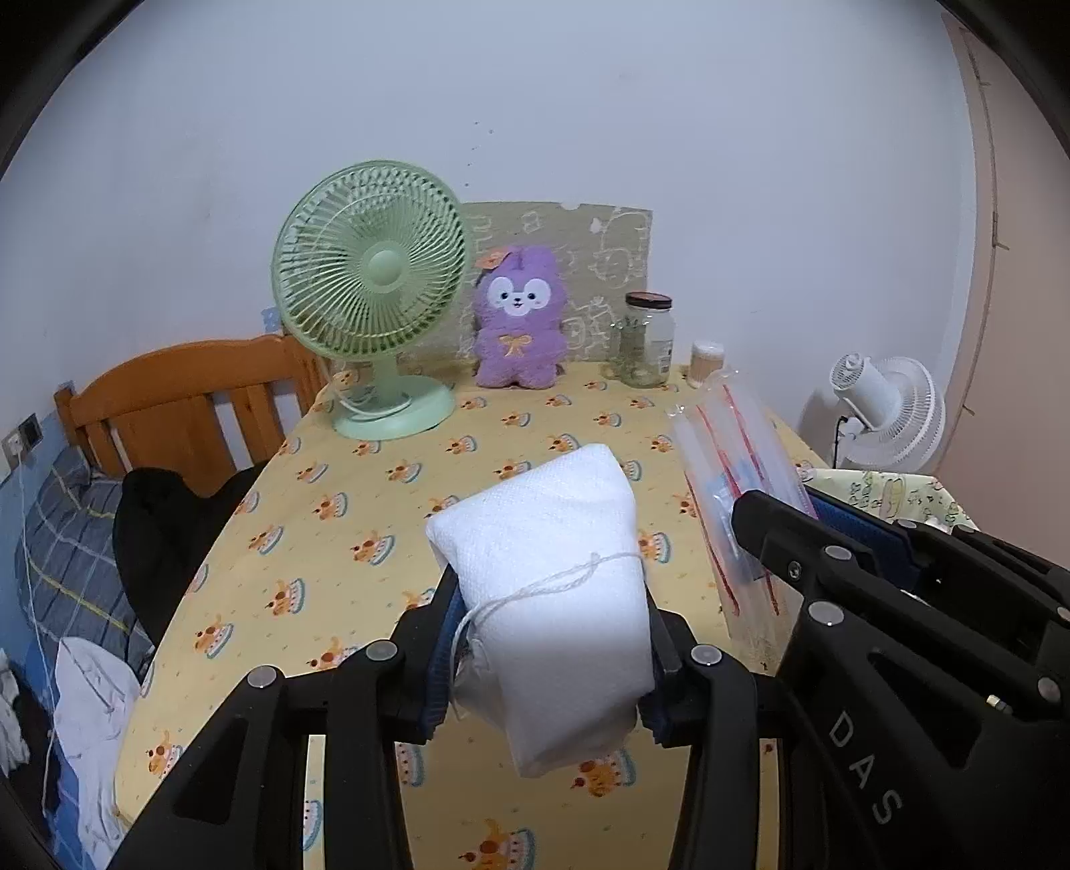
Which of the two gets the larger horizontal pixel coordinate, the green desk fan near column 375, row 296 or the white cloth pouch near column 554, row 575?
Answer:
the white cloth pouch
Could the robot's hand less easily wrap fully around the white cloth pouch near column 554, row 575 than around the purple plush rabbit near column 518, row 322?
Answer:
no
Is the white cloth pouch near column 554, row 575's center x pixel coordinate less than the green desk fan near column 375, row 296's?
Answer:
no
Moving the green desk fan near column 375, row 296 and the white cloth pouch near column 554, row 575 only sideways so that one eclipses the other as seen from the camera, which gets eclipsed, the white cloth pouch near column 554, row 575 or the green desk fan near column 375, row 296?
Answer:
the green desk fan
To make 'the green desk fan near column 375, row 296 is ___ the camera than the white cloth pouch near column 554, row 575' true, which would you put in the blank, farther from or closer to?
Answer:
farther from
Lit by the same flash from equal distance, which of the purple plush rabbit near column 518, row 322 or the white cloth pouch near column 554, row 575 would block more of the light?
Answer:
the purple plush rabbit
